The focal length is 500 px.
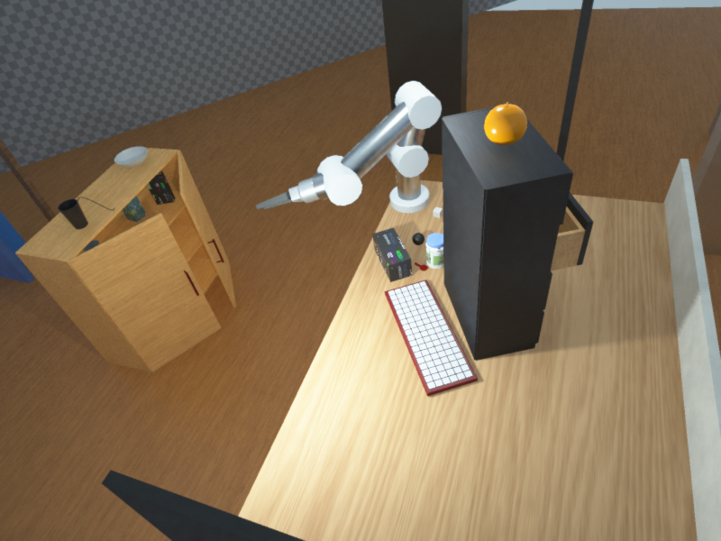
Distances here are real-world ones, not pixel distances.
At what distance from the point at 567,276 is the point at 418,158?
1.875ft

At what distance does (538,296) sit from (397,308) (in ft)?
1.325

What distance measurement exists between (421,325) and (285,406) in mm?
1141

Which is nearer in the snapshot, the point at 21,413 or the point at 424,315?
the point at 424,315

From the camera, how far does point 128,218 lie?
252.1cm

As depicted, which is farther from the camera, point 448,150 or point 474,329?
point 474,329

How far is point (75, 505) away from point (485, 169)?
213.8 centimetres

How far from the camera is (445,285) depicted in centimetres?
143.1

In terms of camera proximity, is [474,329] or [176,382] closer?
[474,329]

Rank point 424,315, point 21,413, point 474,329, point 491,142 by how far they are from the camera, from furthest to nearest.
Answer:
point 21,413 > point 424,315 > point 474,329 > point 491,142

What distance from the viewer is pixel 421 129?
1.524 metres

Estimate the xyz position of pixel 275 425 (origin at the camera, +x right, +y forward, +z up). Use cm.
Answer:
(-37.5, 218.5, -68.1)

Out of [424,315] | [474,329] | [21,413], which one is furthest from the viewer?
[21,413]

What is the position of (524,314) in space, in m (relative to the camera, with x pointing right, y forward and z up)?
(0.380, 1.153, -0.102)

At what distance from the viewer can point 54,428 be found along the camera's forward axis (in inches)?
91.27

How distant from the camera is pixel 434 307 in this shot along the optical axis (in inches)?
53.98

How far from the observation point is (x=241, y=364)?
8.008 ft

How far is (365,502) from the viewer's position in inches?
41.13

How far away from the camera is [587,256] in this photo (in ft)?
4.778

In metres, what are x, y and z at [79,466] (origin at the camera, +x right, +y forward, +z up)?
(-1.226, 2.165, -0.856)

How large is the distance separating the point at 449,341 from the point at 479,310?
197mm

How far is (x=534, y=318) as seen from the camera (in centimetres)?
117.2

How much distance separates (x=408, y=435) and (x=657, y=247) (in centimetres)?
92.9
